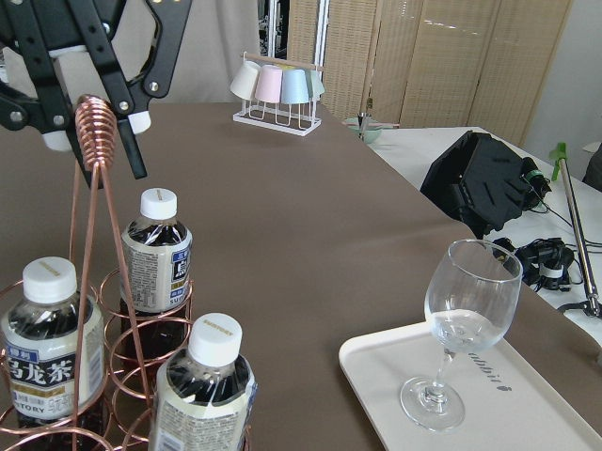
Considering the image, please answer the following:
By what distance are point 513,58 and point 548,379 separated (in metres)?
2.166

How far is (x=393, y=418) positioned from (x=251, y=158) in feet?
2.310

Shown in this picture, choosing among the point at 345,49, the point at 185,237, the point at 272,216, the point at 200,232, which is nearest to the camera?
the point at 185,237

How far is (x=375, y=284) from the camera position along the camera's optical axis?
655 millimetres

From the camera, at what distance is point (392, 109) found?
2198 mm

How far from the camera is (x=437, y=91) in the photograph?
2.257 m

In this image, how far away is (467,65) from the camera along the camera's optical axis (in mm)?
2214

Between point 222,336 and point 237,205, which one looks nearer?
point 222,336

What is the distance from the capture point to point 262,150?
106.9 centimetres

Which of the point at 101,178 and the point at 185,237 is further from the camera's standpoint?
the point at 185,237

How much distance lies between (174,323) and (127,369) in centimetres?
8.9

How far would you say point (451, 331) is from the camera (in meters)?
0.390

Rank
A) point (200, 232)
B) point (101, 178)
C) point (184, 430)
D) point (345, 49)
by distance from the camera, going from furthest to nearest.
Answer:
point (345, 49), point (200, 232), point (184, 430), point (101, 178)

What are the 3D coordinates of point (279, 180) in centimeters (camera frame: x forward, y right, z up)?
(93.6, -4.8, 9.3)

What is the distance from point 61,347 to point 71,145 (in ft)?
0.459

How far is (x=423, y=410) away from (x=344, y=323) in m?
0.149

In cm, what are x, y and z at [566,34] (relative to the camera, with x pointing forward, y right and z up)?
(225.0, 137.5, 98.9)

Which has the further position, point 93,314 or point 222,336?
point 93,314

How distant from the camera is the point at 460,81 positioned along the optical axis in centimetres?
225.2

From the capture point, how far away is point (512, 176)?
963 millimetres

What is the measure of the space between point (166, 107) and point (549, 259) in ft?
3.544

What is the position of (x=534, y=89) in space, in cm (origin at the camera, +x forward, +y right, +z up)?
(235.8, 126.3, 73.1)

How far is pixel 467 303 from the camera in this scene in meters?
0.374
